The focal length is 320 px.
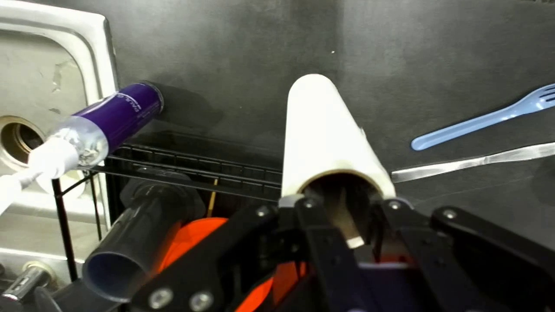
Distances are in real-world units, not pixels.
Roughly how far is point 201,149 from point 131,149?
8.6 cm

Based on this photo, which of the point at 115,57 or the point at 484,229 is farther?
the point at 115,57

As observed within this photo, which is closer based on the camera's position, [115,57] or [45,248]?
[115,57]

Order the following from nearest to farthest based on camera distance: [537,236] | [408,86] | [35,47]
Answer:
[408,86], [537,236], [35,47]

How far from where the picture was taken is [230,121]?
1.329 ft

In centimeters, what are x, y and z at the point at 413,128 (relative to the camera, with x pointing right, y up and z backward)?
(16.6, 3.4, -38.9)

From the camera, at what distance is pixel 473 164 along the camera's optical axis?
404 millimetres

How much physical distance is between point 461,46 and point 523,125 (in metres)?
0.128

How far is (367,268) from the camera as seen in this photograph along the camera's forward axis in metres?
0.094

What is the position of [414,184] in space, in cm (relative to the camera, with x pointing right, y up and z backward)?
(18.2, -3.7, -42.3)

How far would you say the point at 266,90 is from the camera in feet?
1.256

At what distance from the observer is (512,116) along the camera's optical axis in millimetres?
367

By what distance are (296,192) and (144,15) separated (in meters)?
0.316

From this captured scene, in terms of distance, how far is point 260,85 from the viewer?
381mm

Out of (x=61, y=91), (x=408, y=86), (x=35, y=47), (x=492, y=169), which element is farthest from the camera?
(x=61, y=91)

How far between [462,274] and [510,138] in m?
0.386

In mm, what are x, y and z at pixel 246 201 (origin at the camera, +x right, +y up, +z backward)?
(-42, -60, -426)

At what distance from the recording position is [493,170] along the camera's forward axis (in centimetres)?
40.6

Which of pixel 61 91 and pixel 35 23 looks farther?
pixel 61 91

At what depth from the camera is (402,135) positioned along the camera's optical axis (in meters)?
0.394

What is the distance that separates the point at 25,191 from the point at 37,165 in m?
0.558

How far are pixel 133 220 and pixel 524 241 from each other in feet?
1.054

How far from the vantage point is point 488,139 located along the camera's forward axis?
0.388m
